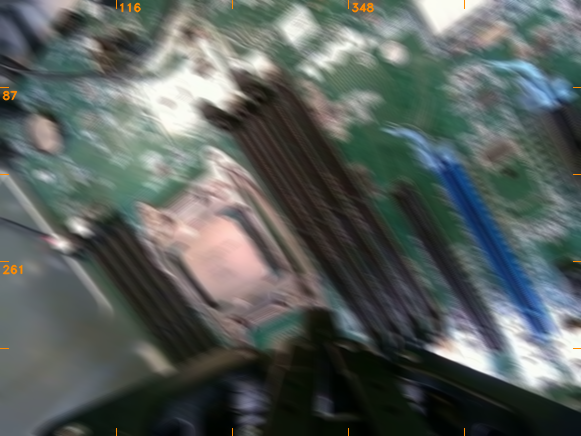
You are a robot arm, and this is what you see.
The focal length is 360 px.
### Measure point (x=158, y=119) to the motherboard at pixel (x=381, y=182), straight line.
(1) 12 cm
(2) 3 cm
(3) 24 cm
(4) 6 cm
(1) 12 cm

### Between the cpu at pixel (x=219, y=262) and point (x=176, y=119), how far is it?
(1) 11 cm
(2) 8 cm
(2) 8 cm

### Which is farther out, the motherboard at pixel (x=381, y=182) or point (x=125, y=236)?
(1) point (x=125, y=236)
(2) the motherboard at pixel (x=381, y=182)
(1) point (x=125, y=236)

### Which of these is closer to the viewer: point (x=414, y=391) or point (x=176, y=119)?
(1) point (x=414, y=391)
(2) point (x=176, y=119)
(1) point (x=414, y=391)

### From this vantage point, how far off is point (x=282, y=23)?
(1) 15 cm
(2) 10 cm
(1) 15 cm

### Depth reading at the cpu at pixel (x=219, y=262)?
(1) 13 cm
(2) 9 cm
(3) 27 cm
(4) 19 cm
(4) 19 cm

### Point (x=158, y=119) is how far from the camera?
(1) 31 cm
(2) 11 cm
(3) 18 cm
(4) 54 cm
(3) 18 cm

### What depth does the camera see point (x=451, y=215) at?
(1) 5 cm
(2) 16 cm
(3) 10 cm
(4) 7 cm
(2) 16 cm

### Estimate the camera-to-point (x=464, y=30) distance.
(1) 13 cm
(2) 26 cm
(1) 13 cm

